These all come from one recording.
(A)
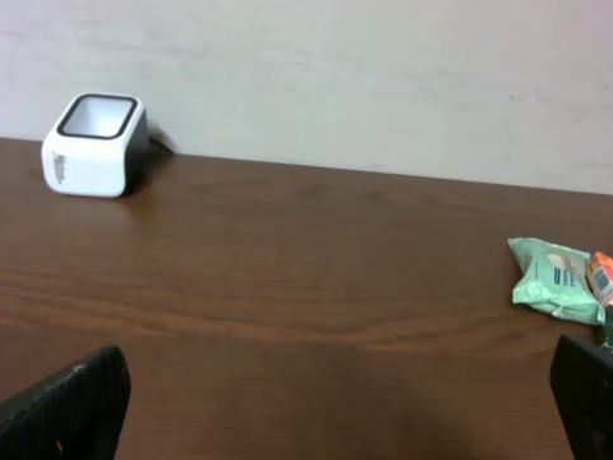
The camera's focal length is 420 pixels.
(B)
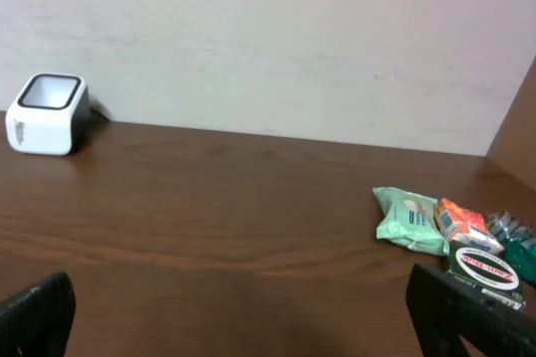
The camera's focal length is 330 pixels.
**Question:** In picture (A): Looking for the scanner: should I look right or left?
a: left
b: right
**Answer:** a

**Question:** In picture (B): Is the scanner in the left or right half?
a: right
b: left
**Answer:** b

